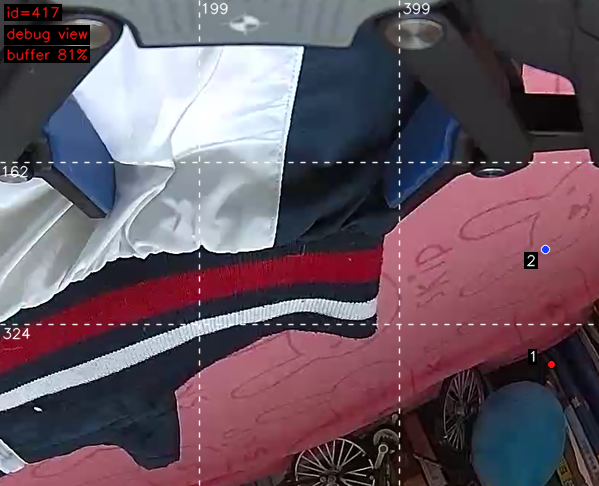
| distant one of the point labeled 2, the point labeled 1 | the point labeled 1 |
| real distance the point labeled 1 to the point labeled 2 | 136 mm |
